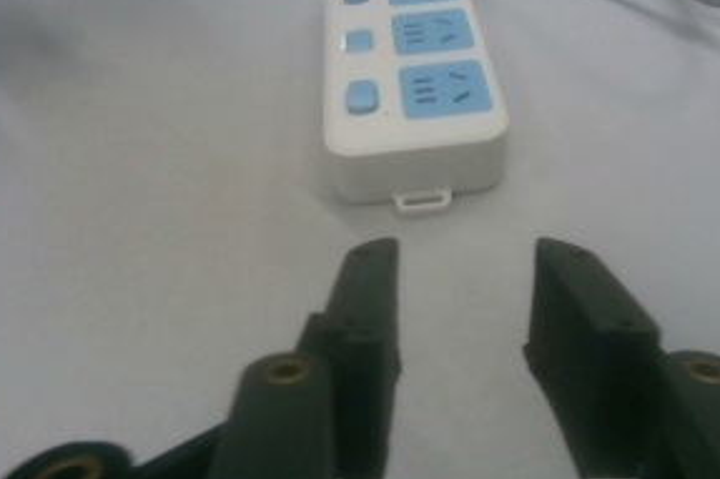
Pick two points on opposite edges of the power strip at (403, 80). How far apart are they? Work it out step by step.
Actual span ≈ 7.1 cm
Opposite edges: (324, 80), (495, 80)
Span in the image = 495 − 324 = 171 px
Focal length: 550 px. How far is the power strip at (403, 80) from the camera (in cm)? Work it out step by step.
Depth = focal length × actual span / span in the image = 550 × 7.1 / 171 = 22.8 cm
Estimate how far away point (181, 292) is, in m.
0.204
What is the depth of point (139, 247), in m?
0.218
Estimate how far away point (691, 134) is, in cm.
24.0
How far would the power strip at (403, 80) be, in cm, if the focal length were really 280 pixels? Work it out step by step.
Depth = focal length × actual span / span in the image = 280 × 7.1 / 171 = 11.6 cm
